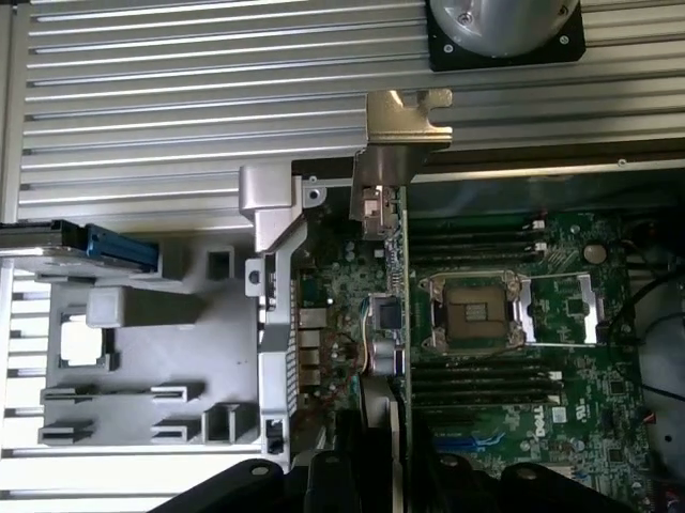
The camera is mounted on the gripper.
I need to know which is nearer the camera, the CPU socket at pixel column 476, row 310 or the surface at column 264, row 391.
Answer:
surface at column 264, row 391
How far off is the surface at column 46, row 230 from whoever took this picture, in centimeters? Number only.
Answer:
28.8
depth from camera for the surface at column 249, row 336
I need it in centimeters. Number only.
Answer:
41.9
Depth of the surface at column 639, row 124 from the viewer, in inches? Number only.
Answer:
16.6
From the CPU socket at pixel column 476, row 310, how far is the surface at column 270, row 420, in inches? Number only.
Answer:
8.9
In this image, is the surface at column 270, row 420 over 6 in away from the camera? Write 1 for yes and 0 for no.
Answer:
1
